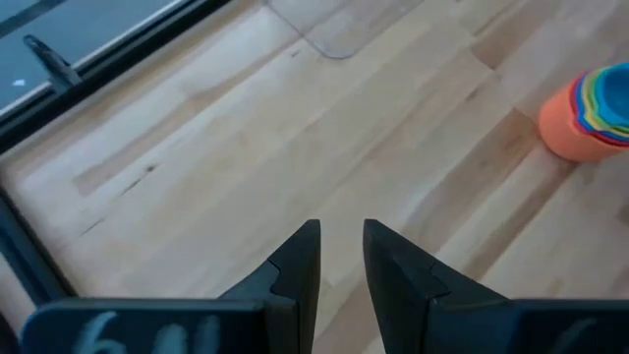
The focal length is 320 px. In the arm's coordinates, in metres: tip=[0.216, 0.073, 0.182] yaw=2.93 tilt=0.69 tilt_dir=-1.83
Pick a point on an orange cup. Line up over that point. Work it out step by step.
Orange cup: at (573, 144)
Spot straight below the gripper: (321, 270)
Error right in the image ≈ 0.241 m
Error up in the image ≈ 0.113 m
Image right, in the arm's axes = (cos(yaw), sin(yaw)) = (cos(2.93), sin(2.93)) = (-0.978, 0.210)
Image up, in the arm's axes = (-sin(yaw), cos(yaw)) = (-0.210, -0.978)
Move = error right × image right + error up × image up = 0.241 × (-0.978, 0.210) + 0.113 × (-0.210, -0.978) = (-0.259, -0.060) m
Goal = tip + move = (0.216, 0.073) + (-0.259, -0.060) = (-0.043, 0.013) m
Distance to move = √((-0.259)² + (-0.060)²) = 0.266 m
Lined up before the move (within 0.02 m)? 0.266 ≥ 0.02, so no
